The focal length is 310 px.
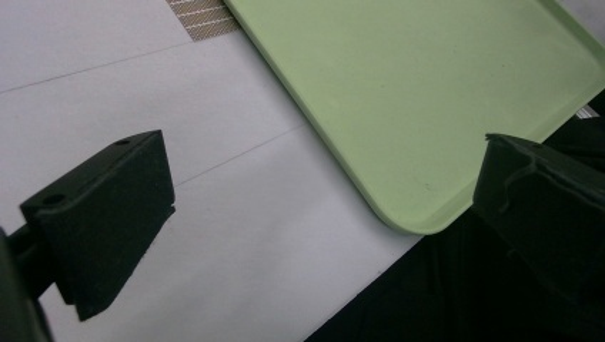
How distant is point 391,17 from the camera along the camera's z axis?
284 millimetres

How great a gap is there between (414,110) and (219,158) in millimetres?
155

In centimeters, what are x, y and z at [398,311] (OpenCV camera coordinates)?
(5.7, 8.2, 17.8)

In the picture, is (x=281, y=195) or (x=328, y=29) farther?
(x=328, y=29)

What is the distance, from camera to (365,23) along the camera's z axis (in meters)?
0.270

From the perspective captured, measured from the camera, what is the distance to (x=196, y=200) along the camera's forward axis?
0.170m

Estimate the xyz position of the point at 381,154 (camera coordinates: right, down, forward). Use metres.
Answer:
(0.056, -0.011, 0.215)

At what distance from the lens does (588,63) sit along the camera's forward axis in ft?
1.131

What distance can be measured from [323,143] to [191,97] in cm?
9.0

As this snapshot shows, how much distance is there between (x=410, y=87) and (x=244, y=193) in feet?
0.536

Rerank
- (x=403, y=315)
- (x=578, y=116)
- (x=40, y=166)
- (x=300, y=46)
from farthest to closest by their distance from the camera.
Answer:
(x=578, y=116) → (x=300, y=46) → (x=403, y=315) → (x=40, y=166)

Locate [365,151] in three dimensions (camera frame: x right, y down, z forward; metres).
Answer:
(0.045, -0.013, 0.213)

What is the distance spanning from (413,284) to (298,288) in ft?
0.239

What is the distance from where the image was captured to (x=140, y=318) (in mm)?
140

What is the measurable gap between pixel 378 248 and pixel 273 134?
3.86 inches

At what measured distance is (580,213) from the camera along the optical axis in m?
0.059

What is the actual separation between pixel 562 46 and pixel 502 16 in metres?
0.079

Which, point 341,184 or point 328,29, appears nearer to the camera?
point 341,184

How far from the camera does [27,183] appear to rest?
150mm

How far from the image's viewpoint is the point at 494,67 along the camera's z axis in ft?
0.971

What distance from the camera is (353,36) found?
258mm

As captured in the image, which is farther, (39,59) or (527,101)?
(527,101)

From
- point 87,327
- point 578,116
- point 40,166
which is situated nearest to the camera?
point 87,327
